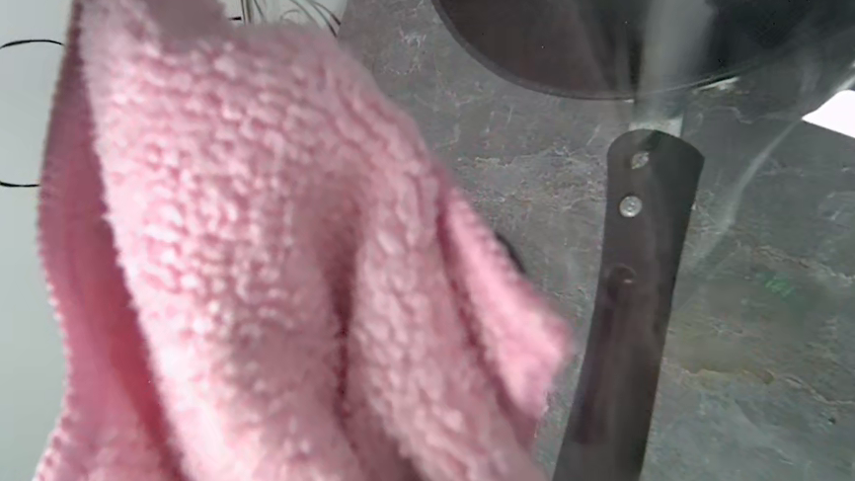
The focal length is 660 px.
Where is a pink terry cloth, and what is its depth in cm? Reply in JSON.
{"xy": [239, 230], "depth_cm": 7.8}
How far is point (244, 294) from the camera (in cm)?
7.7
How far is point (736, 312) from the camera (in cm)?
30.2
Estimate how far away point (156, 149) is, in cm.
7.9
